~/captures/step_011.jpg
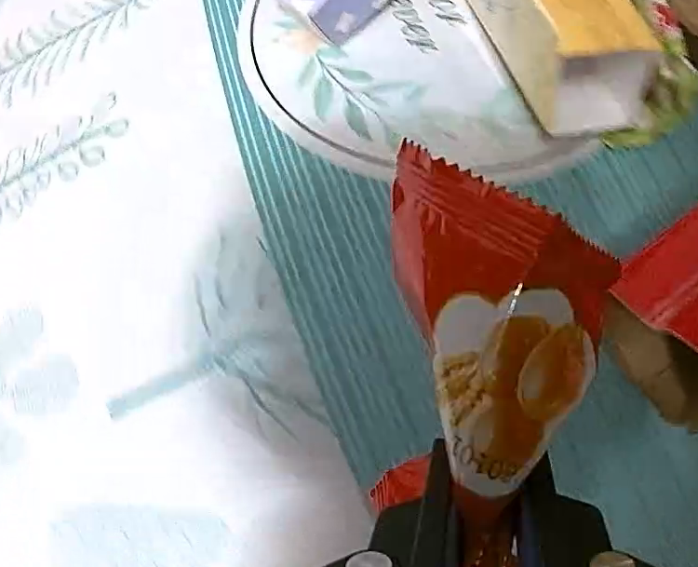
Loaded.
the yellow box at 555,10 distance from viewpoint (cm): 17.6
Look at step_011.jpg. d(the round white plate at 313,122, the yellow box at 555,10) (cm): 10.9
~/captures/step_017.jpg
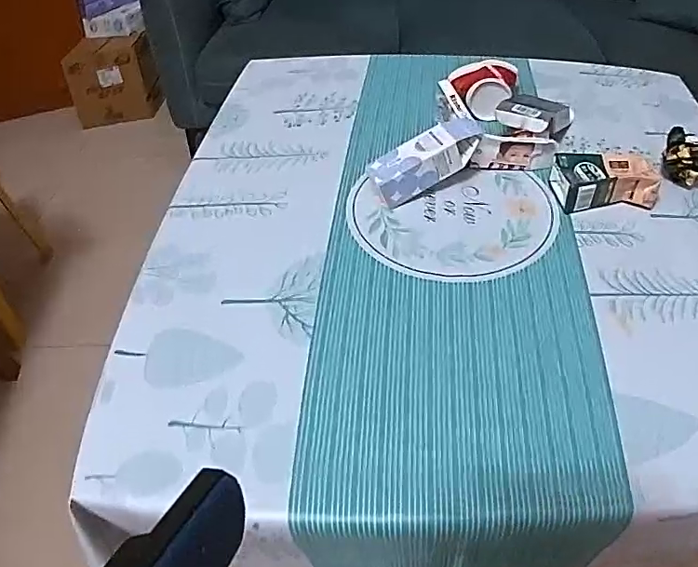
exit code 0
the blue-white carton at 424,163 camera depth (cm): 52.0
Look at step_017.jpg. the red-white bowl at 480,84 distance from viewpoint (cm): 61.8
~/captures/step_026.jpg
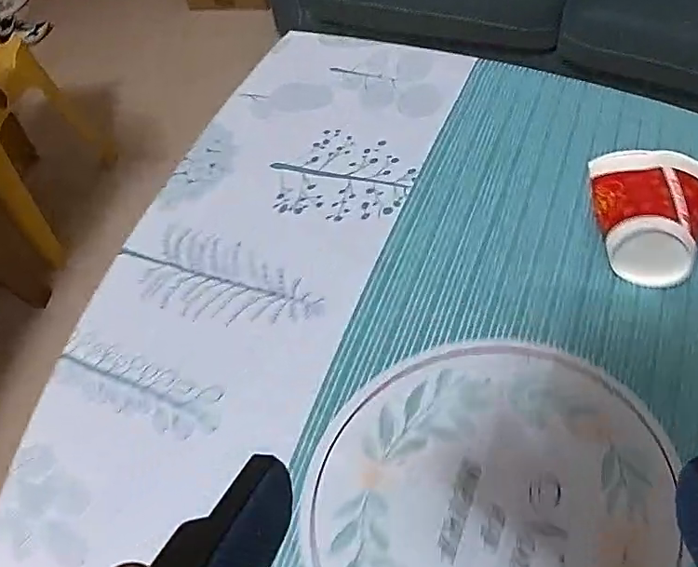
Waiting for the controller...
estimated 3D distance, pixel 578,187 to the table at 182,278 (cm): 26.8
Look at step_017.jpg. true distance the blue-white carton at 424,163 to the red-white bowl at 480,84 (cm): 17.2
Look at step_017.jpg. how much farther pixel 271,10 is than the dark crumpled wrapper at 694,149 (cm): 115.2
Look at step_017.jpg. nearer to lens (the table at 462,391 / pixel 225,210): table at 462,391
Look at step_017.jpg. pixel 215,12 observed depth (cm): 157.4
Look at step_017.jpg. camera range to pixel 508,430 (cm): 37.5
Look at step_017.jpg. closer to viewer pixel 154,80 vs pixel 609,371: pixel 609,371
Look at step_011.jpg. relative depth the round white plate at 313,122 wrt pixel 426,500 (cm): 15.1
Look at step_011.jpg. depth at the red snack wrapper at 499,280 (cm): 8.2
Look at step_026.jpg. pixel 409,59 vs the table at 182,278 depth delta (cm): 9.2
